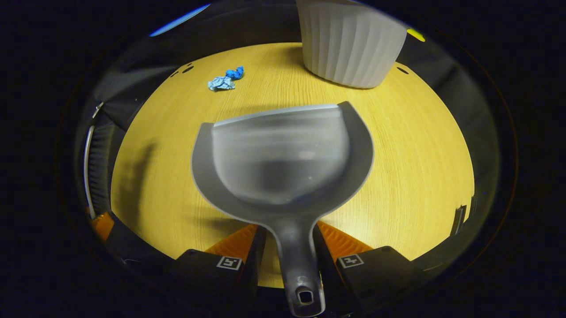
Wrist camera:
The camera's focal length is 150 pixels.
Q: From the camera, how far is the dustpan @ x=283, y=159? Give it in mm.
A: 163
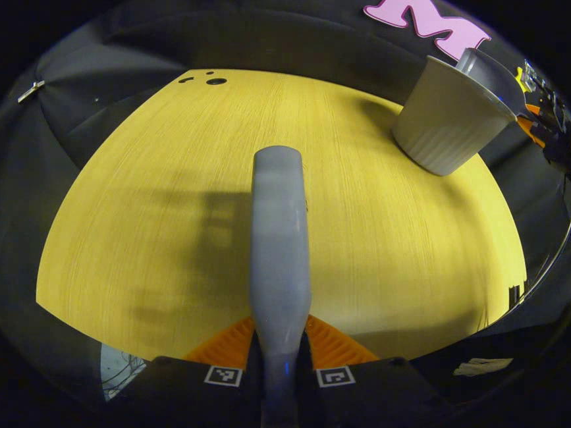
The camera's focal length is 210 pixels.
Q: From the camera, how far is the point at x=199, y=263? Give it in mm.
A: 215
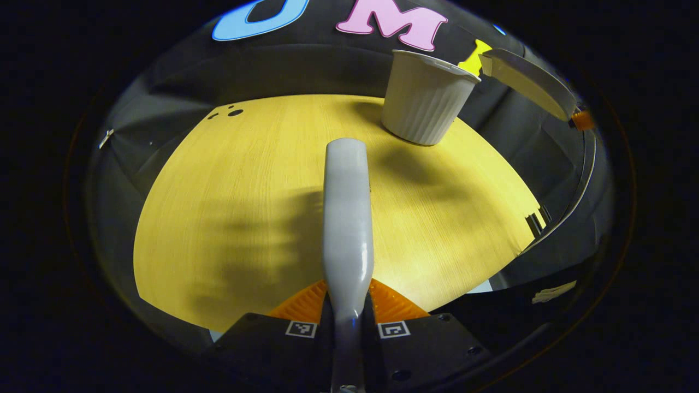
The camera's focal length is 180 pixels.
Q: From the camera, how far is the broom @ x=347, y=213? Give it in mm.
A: 117
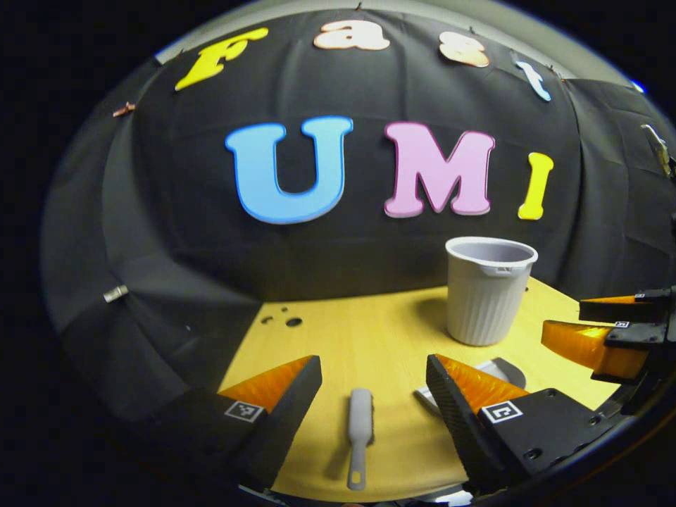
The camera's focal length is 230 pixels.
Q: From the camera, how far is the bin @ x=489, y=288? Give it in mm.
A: 377
